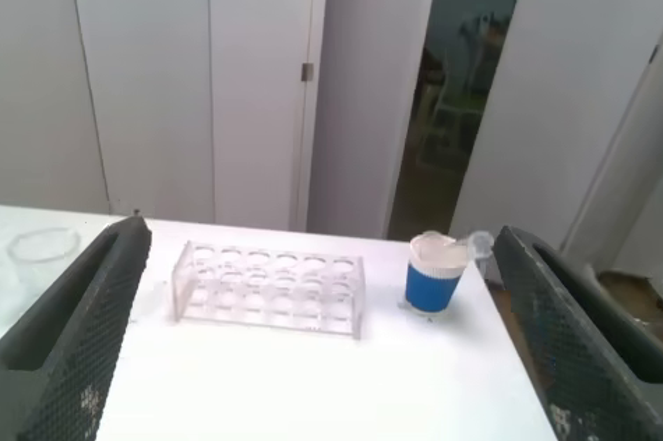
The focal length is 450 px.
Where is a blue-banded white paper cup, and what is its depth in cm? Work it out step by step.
Pixel: (437, 263)
Edge pixels: (413, 307), (447, 237)
Span in pixels = √((447 − 413)² + (307 − 237)²) = 78 px
Real span ≈ 10.4 cm
Depth = focal length × real span ÷ span in pixels = 450 × 10.4 ÷ 78 = 60.0 cm
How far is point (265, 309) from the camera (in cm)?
59.5
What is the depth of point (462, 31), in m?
2.47
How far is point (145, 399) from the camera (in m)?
0.48
